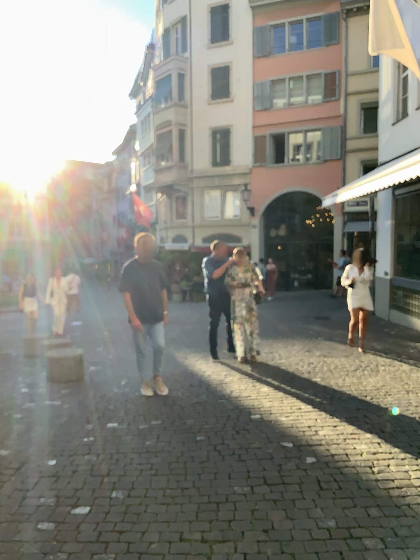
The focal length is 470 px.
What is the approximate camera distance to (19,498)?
9.47 ft

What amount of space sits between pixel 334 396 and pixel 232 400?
1.07m

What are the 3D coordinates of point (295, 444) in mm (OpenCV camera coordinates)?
(666, 1315, 3656)

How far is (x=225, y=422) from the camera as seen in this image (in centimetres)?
423

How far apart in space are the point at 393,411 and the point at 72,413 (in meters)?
3.03

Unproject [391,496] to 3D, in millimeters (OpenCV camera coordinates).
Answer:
(1080, 1318, 2801)

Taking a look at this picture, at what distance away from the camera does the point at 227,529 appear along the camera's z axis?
98.8 inches

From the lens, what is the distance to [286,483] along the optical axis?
300cm

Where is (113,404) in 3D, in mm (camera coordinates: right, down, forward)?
(-967, 1328, 4801)

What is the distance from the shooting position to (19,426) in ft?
13.5

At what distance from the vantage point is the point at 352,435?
3814mm

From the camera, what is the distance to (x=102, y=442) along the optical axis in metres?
3.82

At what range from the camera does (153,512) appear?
2.70 meters

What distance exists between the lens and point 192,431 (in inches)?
159

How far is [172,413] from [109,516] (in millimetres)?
1869
